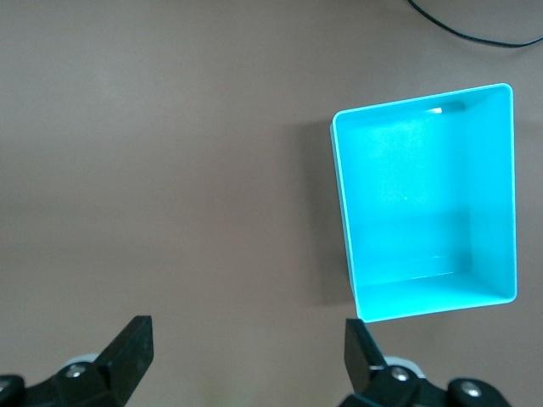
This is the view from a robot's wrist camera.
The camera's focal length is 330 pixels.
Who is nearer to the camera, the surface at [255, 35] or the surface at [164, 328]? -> surface at [255, 35]
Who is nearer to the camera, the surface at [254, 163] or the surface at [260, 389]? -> surface at [254, 163]
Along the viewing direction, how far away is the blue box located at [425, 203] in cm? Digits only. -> 56.7
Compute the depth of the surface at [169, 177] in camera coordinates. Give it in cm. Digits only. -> 56.7
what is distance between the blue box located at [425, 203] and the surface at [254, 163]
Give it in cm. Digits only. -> 30.3
